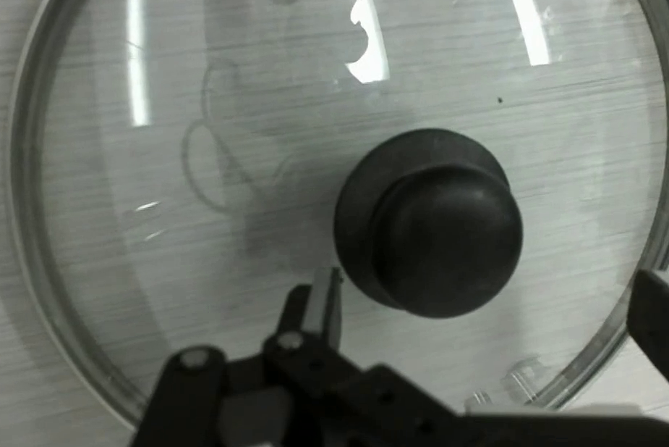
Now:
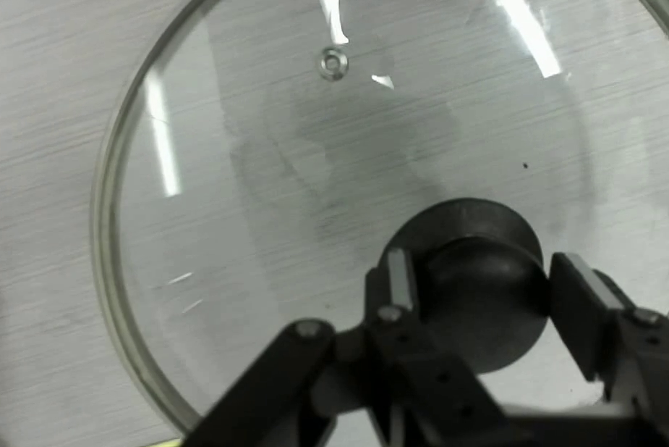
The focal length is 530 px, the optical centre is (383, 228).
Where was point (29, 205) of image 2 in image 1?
out of view
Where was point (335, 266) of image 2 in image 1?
hidden
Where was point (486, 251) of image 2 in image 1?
moved
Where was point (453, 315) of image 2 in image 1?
moved
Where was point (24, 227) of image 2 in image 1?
out of view
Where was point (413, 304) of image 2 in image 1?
on the gripper
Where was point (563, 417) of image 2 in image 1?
on the gripper
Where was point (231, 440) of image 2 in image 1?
on the gripper
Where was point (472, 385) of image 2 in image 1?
on the gripper
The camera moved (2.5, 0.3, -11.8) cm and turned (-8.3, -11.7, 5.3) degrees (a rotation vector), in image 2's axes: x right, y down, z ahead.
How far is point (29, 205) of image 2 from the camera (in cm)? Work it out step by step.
In image 1: out of view, so can't triangulate
Depth by eye ~ 31.8 cm
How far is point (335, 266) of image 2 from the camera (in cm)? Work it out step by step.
In image 1: hidden, so can't triangulate
Depth by eye ~ 33.9 cm
